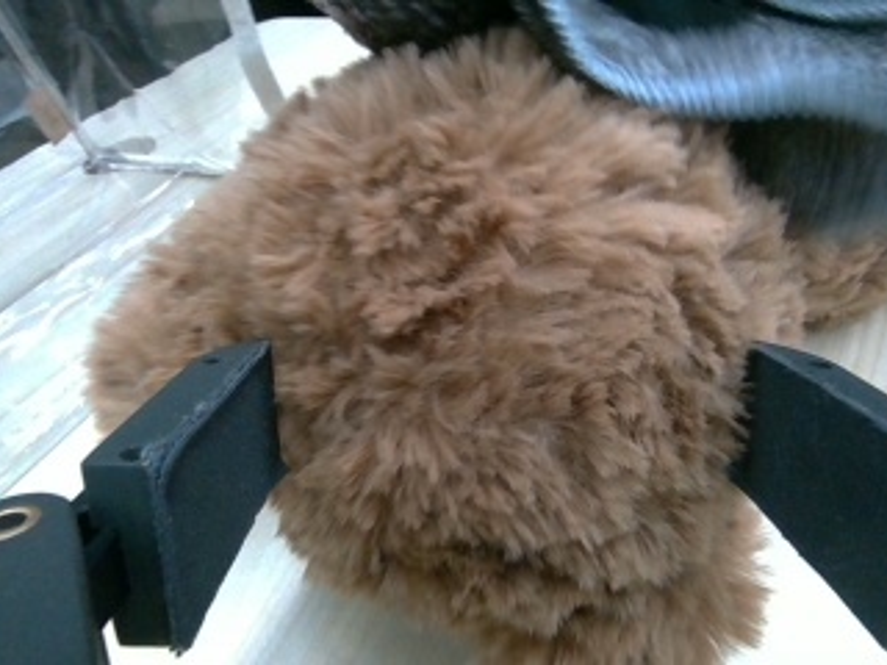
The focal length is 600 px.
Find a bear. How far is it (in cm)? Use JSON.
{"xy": [489, 278], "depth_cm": 8.5}
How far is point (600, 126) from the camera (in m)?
0.111
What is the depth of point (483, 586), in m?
0.092
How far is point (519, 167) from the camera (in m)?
0.106
